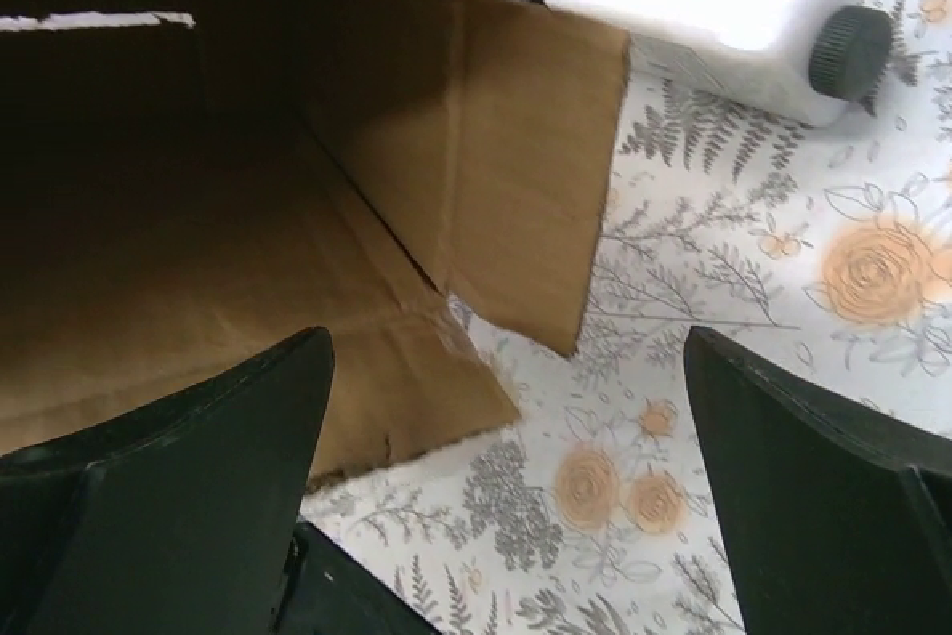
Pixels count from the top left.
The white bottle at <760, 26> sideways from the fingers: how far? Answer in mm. right: 99
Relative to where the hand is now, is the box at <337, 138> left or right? left
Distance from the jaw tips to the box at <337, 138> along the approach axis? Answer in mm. 121
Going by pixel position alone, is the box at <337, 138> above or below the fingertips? above
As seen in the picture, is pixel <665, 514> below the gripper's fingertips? yes
